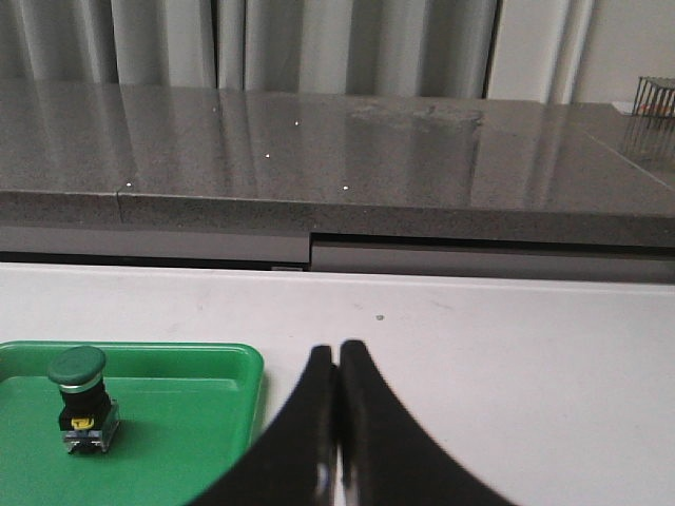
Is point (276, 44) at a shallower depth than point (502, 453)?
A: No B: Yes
A: No
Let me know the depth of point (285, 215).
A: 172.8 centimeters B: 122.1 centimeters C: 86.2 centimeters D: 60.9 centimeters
D: 60.9 centimeters
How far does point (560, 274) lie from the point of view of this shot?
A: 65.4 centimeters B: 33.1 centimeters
A: 65.4 centimeters
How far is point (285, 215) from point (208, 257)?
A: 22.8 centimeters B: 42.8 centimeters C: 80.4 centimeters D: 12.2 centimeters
D: 12.2 centimeters
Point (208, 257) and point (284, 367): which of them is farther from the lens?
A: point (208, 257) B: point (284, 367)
A: point (208, 257)
